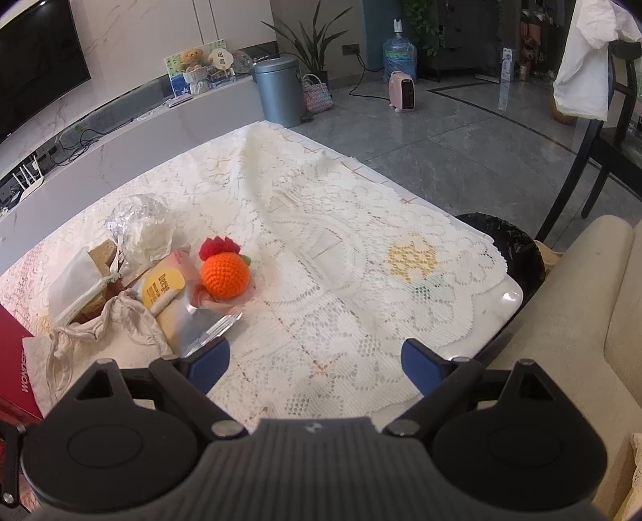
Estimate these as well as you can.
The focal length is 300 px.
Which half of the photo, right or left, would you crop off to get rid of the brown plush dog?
Left
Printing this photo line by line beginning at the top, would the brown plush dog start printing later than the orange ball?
No
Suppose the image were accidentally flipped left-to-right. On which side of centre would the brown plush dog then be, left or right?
Right
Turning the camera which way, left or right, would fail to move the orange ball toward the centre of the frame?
Right
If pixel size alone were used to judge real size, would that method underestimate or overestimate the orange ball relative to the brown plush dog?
Overestimate
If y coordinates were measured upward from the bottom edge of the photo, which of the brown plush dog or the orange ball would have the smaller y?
The orange ball
